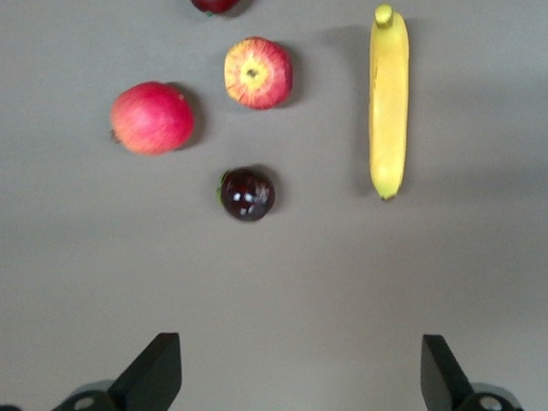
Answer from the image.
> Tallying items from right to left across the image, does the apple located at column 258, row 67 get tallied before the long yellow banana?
no
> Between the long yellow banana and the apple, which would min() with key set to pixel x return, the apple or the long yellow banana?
the apple
